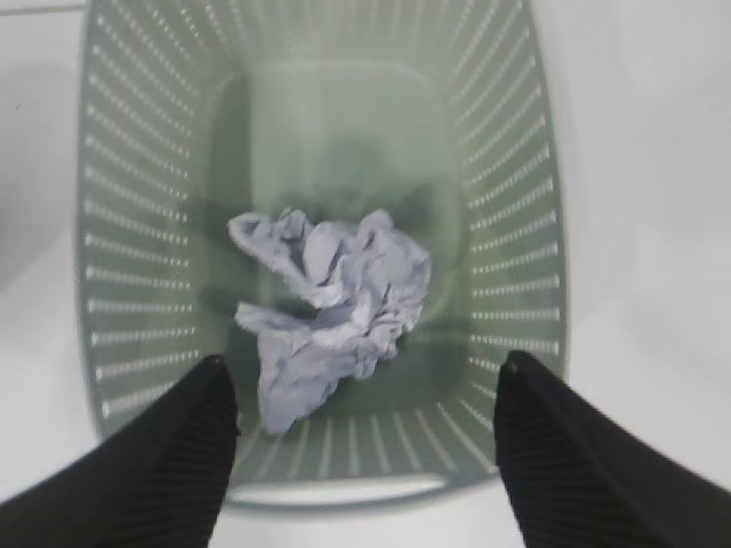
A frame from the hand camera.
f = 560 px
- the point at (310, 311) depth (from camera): 25.8 cm
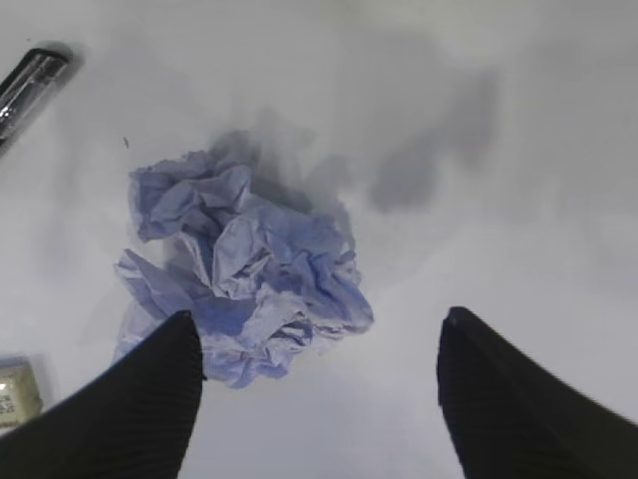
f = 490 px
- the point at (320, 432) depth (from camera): 20.0 cm
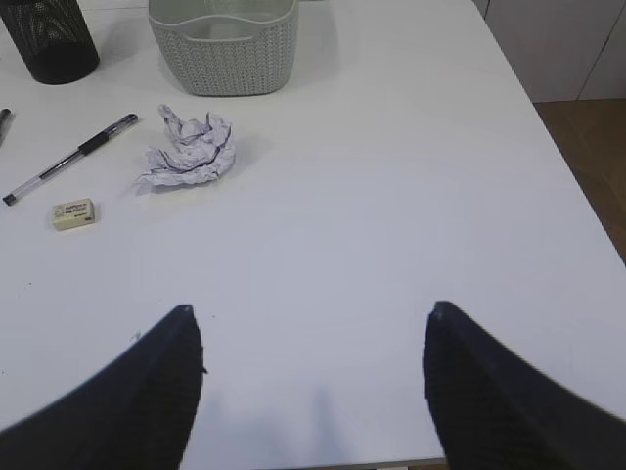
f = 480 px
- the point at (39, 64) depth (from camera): 54.1 cm
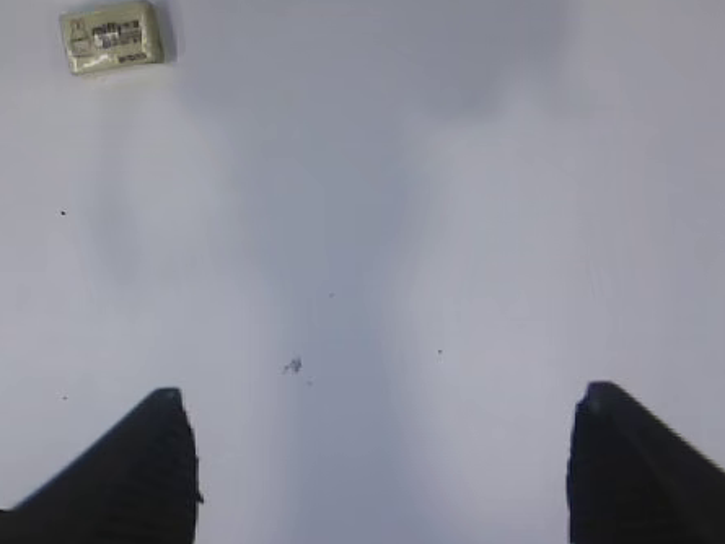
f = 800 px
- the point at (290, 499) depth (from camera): 32.6 cm
